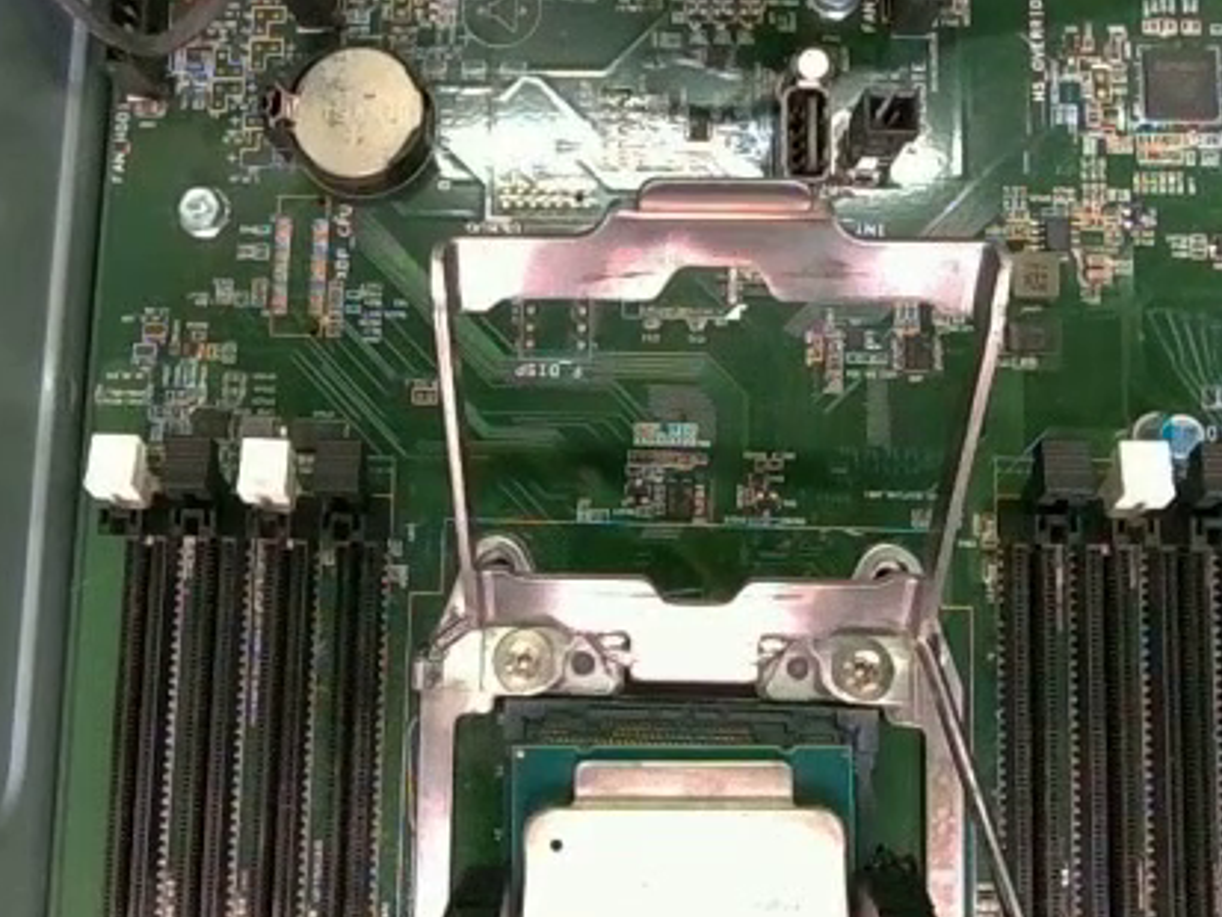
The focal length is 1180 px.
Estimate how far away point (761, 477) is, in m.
0.17
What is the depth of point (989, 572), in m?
0.17
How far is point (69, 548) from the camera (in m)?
0.17
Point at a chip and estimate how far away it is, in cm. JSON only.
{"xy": [1176, 72], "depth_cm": 17.4}
